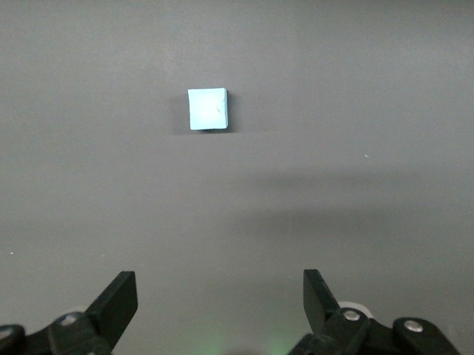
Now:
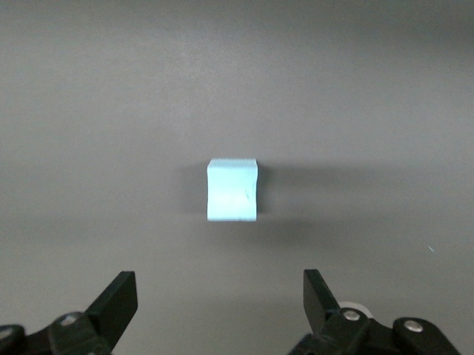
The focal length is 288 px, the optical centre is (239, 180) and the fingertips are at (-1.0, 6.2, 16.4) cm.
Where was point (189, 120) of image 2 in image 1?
[174, 61]
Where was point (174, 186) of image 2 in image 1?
[164, 113]
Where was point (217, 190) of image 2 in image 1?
[196, 107]
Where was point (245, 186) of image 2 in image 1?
[216, 103]
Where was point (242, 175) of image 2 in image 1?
[214, 95]
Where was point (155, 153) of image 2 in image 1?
[148, 88]
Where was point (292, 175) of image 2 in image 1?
[255, 99]
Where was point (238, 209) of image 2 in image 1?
[212, 120]
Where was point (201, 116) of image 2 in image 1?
[182, 57]
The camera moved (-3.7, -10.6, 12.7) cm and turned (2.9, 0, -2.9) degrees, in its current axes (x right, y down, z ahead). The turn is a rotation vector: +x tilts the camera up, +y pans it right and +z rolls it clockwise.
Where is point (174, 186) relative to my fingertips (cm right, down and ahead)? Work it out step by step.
In image 1: (164, 113)
Lens distortion: small
Without the rotation = (164, 113) rotated by (-2.9, 0, 2.9) degrees = (168, 125)
Shift in y = 125 − 186 = -61 px
Pixels from centre = 125 − 180 = -55 px
Depth = (focal length × move down − pixels from centre × move ahead) ÷ shift = (288 × (-10.6) − (-55) × 12.7) ÷ (-61) = (-3052.8 − (-698.5)) ÷ (-61) = -2354.3 ÷ (-61) = 38.6 cm
Right of the camera = (x − centre x) × depth ÷ focal length = (174 − 239) × 38.6 ÷ 288 = -8.7 cm
Down from the camera = (y − centre y) × depth ÷ focal length = (186 − 180) × 38.6 ÷ 288 = 0.8 cm
From the fingertips = (right, down, depth) − fingertips = (-8.7, 0.8, 38.6) − (-1.0, 6.2, 16.4) = (-7.7, -5.4, 22.2) cm
If I closed now, would that point be between the fingertips? no
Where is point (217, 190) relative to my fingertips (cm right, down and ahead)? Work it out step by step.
In image 1: (196, 107)
Lens distortion: small
Without the rotation = (196, 107) rotated by (-2.9, 0, 2.9) degrees = (200, 120)
Shift in y = 120 − 190 = -70 px
Pixels from centre = 120 − 180 = -60 px
Depth = (focal length × move down − pixels from centre × move ahead) ÷ shift = (288 × (-10.6) − (-60) × 12.7) ÷ (-70) = (-3052.8 − (-762)) ÷ (-70) = -2290.8 ÷ (-70) = 32.7 cm
Right of the camera = (x − centre x) × depth ÷ focal length = (217 − 239) × 32.7 ÷ 288 = -2.5 cm
Down from the camera = (y − centre y) × depth ÷ focal length = (190 − 180) × 32.7 ÷ 288 = 1.1 cm
From the fingertips = (right, down, depth) − fingertips = (-2.5, 1.1, 32.7) − (-1.0, 6.2, 16.4) = (-1.5, -5.1, 16.3) cm
If I closed now, would that point be between the fingertips? no
